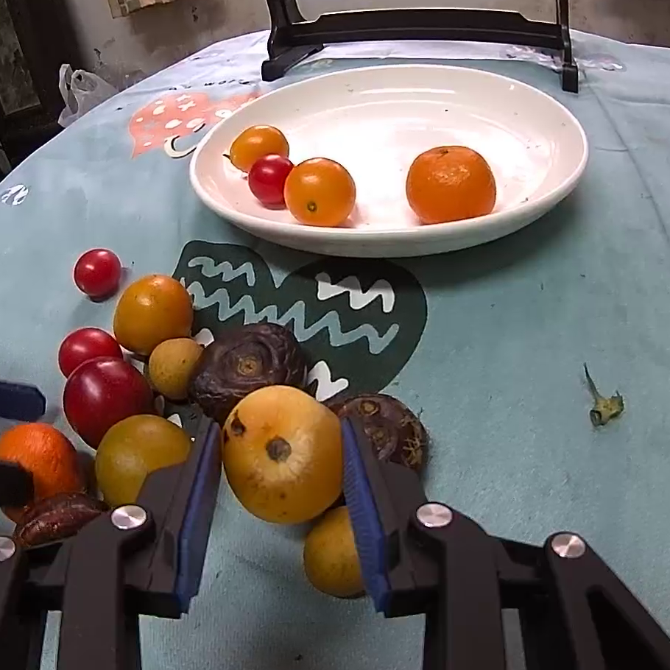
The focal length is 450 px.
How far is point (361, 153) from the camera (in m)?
0.297
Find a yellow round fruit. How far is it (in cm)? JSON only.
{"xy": [281, 454], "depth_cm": 11.2}
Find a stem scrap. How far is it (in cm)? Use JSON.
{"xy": [602, 403], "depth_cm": 13.7}
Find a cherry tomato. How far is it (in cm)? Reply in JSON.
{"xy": [269, 180], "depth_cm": 25.3}
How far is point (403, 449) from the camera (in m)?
0.136
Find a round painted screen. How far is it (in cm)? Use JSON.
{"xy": [406, 12], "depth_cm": 42.6}
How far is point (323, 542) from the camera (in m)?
0.117
